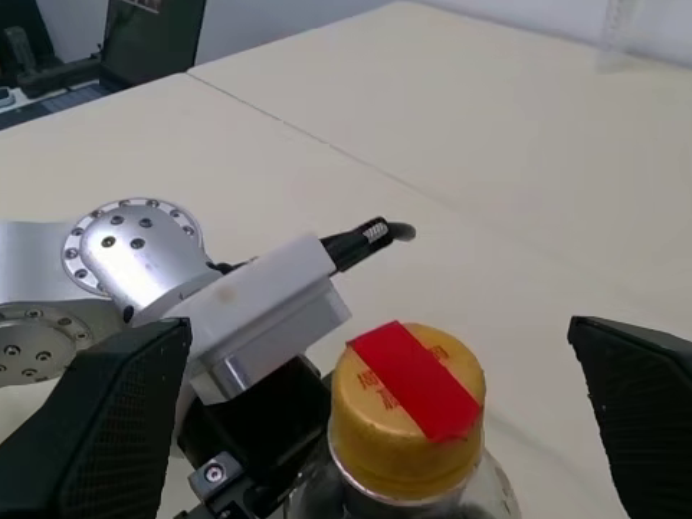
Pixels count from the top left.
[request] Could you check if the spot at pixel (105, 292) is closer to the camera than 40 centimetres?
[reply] Yep
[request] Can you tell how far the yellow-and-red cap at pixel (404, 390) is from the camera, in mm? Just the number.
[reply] 94
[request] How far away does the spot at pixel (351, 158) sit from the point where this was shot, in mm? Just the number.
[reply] 521
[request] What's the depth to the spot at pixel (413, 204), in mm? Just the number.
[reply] 454
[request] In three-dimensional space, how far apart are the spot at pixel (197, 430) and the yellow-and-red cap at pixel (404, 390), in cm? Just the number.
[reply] 11
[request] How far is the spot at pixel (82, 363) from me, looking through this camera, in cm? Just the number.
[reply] 7
